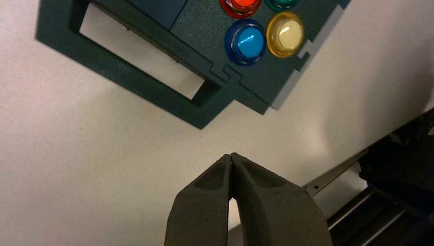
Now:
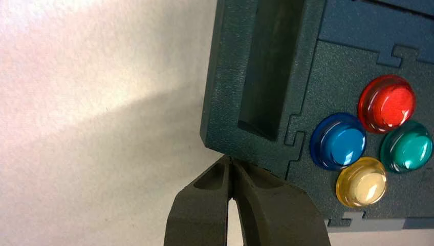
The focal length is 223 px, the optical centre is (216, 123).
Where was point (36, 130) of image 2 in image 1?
out of view
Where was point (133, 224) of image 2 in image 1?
out of view
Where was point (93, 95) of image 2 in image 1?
out of view
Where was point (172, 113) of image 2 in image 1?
out of view
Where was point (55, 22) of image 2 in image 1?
out of view
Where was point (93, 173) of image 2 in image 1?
out of view
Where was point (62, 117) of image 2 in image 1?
out of view
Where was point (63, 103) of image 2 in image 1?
out of view
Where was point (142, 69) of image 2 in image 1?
out of view
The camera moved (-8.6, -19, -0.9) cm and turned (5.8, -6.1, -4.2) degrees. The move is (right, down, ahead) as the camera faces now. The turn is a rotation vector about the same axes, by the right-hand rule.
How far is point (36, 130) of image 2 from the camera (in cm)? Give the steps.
In image 1: out of view, so can't triangulate
Depth ≈ 17.5 cm
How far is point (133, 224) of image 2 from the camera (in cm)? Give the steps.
In image 1: out of view, so can't triangulate
Depth ≈ 21.2 cm
